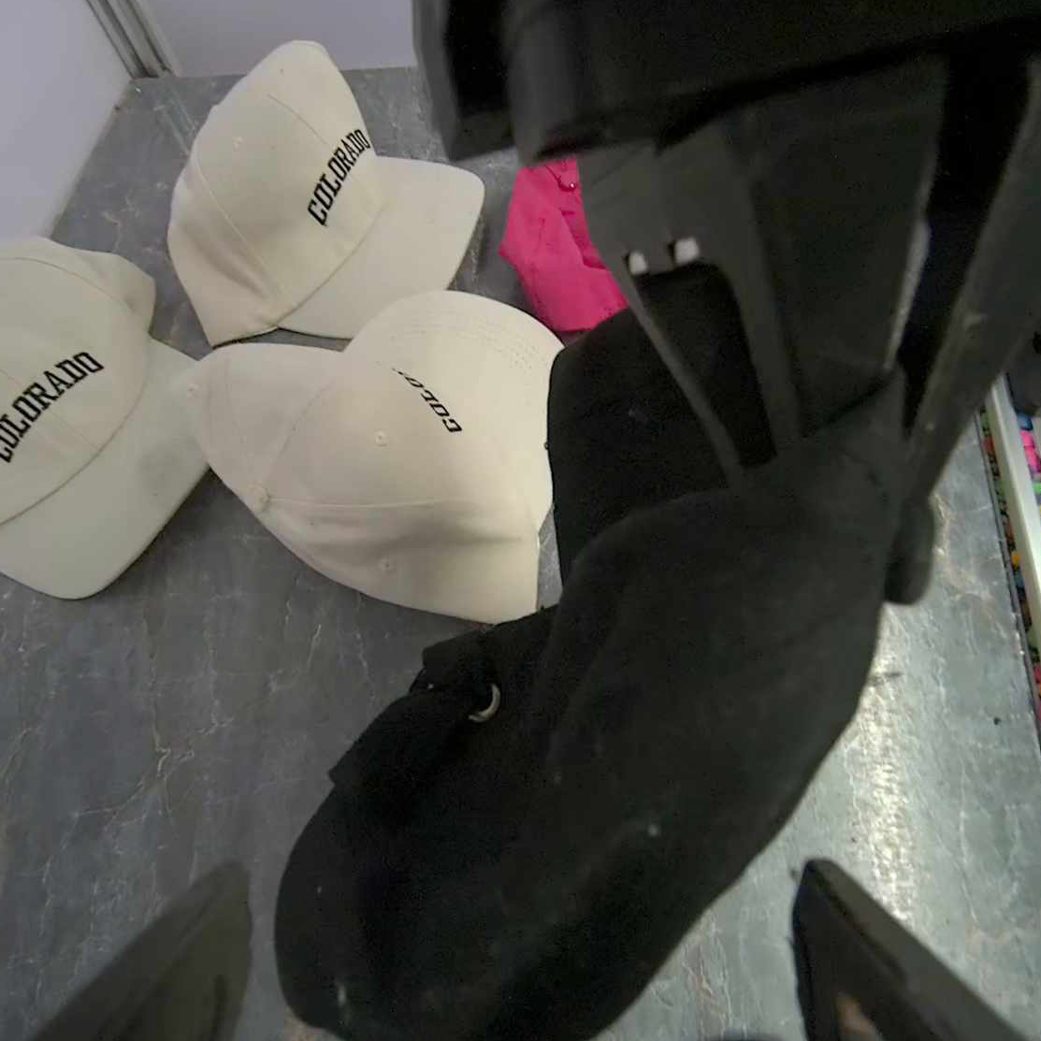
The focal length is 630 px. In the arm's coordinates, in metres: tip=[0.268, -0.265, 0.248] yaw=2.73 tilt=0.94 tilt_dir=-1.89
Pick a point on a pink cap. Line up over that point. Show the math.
Pink cap: at (572, 293)
Where the gripper would land: (573, 885)
Error right in the image ≈ 0.017 m
Error up in the image ≈ 0.322 m
Image right, in the arm's axes = (cos(yaw), sin(yaw)) = (cos(2.73), sin(2.73)) = (-0.916, 0.400)
Image up, in the arm's axes = (-sin(yaw), cos(yaw)) = (-0.400, -0.916)
Move = error right · image right + error up · image up = 0.017 · (-0.916, 0.400) + 0.322 · (-0.400, -0.916) = (-0.144, -0.288) m
New position = tip + move = (0.268, -0.265) + (-0.144, -0.288) = (0.124, -0.553) m
Length of the move = √((-0.144)² + (-0.288)²) = 0.322 m
Lined up before moving (within 0.02 m)? 0.322 ≥ 0.02, so no
